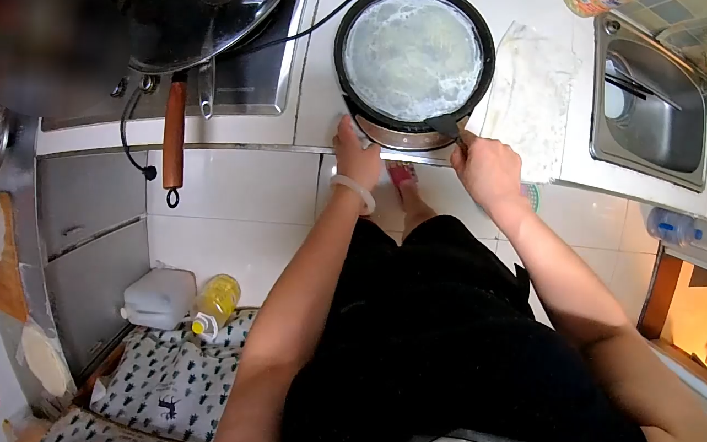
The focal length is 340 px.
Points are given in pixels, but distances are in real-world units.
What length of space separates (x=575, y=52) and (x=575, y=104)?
0.12m

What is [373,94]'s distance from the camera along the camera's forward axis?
559 millimetres

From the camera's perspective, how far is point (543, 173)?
2.006 ft

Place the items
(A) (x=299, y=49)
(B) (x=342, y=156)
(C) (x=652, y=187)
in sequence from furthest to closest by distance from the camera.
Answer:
(C) (x=652, y=187)
(A) (x=299, y=49)
(B) (x=342, y=156)

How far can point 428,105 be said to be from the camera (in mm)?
562

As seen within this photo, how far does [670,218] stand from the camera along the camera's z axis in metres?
1.17

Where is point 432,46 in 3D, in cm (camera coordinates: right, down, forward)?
(12.6, -31.3, 53.3)

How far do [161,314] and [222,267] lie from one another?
13.31 inches

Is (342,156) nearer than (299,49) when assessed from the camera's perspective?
Yes

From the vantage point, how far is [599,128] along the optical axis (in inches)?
23.29

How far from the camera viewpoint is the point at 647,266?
1.41 metres

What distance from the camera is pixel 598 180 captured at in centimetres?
62.0

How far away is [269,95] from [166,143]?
218 millimetres

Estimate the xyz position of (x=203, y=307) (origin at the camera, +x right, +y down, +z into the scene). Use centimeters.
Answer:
(-56.9, 30.5, 114.9)

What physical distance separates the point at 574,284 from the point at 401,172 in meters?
0.99

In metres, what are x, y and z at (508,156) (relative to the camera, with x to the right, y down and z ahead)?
(0.190, -0.084, 0.387)

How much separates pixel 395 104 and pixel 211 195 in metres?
1.22

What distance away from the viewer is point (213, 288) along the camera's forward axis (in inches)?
49.31

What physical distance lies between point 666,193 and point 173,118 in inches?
44.46

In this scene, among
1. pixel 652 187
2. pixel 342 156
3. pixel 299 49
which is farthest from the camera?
pixel 652 187

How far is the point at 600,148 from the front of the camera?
0.60 m

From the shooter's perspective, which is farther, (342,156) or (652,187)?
(652,187)
